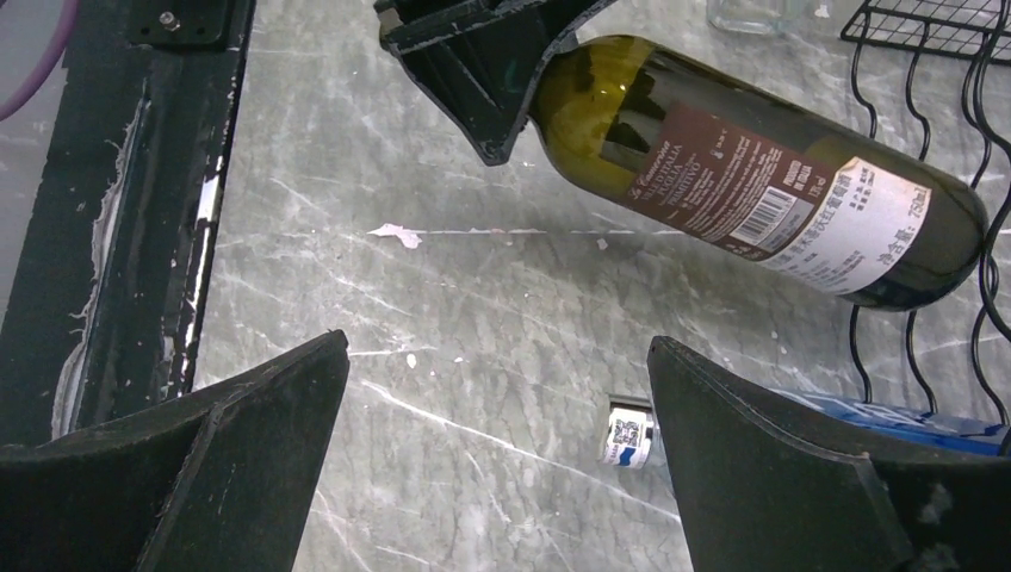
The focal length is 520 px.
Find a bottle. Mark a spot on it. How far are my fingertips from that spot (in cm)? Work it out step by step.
Where the fingertips would meet: at (494, 348), depth ≈ 14.9 cm
Bottle: at (668, 137), depth ≈ 21.9 cm
Ahead = object depth − fingertip depth = 21.9 − 14.9 = 7.0 cm
Right of the fingertips ≈ 7.1 cm
Down from the fingertips ≈ -8.1 cm
Total distance = √(ahead² + right² + down²) = √(7.0² + 7.1² + (-8.1)²) = 12.8 cm
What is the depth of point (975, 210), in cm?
23.3
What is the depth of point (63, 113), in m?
0.36
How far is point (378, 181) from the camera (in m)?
0.35
